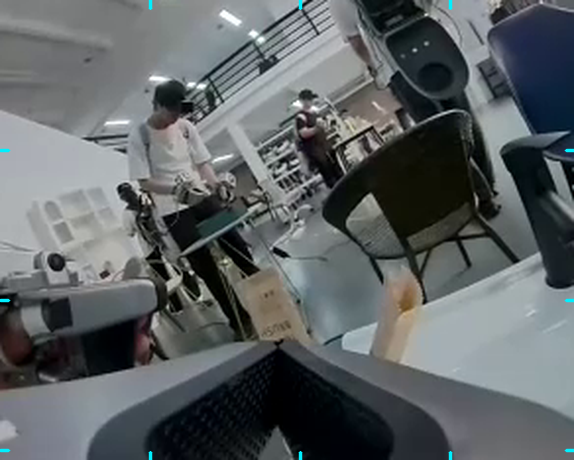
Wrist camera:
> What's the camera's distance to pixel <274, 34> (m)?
about 5.3 m
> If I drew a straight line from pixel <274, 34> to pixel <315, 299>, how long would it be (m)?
about 5.6 m
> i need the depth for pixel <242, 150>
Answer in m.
about 6.1 m
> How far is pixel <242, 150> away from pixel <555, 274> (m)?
about 6.2 m
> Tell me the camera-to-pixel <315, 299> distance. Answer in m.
about 1.8 m
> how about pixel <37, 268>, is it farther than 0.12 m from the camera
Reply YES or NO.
YES
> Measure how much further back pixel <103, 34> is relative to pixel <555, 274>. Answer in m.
about 4.9 m
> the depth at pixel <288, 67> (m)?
about 5.4 m
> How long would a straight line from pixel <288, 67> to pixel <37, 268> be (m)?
about 6.1 m
